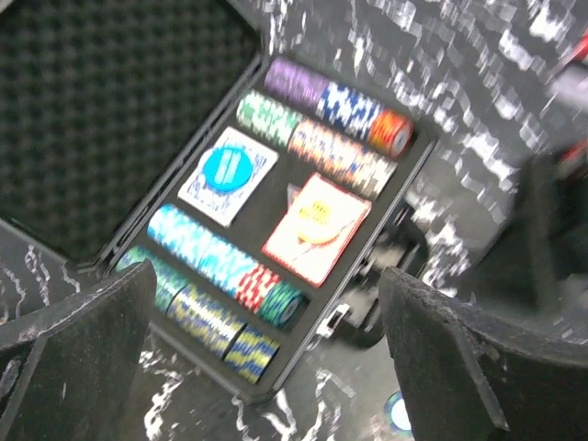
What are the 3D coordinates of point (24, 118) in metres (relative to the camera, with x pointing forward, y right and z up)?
(0.363, -0.258, 0.098)

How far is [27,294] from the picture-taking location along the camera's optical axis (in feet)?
1.438

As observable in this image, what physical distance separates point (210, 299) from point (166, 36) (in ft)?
0.932

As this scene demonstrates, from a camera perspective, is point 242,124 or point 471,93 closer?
point 242,124

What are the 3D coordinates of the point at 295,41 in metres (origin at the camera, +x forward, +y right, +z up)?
(0.524, 0.001, 0.235)

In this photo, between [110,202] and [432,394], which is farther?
[110,202]

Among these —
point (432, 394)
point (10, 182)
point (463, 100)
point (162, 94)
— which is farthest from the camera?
point (463, 100)

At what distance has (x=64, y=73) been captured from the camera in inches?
14.86

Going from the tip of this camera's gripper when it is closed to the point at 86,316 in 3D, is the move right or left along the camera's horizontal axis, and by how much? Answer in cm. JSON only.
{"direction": "left", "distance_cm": 3.8}

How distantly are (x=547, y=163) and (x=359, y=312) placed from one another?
9.10 inches

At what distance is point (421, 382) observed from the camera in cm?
10.8

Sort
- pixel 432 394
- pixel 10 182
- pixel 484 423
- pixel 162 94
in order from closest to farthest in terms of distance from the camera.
pixel 484 423 < pixel 432 394 < pixel 10 182 < pixel 162 94

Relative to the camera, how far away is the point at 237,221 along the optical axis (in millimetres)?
395

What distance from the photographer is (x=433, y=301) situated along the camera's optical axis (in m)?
0.104

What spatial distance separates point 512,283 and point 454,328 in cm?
21.2

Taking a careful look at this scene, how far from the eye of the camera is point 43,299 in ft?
1.430

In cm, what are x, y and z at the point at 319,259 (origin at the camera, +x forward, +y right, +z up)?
(37.1, 2.3, -3.6)

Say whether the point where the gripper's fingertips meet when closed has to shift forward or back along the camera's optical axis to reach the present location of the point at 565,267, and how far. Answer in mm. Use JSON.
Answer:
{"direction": "forward", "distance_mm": 93}

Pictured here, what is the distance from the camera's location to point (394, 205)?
392 millimetres

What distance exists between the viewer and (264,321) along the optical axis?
366 mm

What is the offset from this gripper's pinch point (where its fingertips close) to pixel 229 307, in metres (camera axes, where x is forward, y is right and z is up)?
(0.223, -0.050, -0.063)

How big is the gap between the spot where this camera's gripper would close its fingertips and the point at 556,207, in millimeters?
188

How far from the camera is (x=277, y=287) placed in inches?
14.24

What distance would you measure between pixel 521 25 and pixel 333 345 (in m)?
0.456

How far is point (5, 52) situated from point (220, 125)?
210 mm

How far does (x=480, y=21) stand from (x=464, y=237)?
0.948ft

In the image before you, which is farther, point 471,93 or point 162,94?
point 471,93
